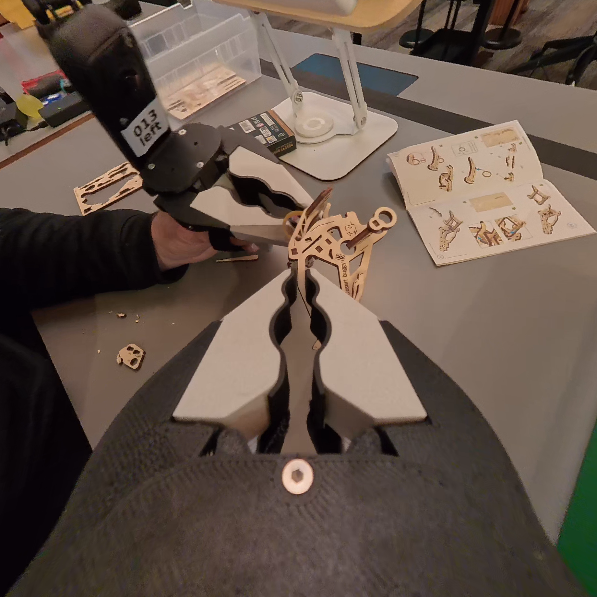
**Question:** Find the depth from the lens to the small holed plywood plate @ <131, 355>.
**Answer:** It's roughly 10.9 in from the lens.

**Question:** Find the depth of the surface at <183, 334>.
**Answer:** It's roughly 11.2 in from the lens.

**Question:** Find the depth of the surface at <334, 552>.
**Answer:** It's roughly 1.6 in from the lens.

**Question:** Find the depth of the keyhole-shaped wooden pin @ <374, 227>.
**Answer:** It's roughly 5.7 in from the lens.

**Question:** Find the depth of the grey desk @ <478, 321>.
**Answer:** It's roughly 9.5 in from the lens.

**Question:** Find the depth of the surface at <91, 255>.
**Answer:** It's roughly 11.5 in from the lens.

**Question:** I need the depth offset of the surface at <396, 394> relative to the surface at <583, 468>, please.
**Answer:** Approximately -4.4 in.

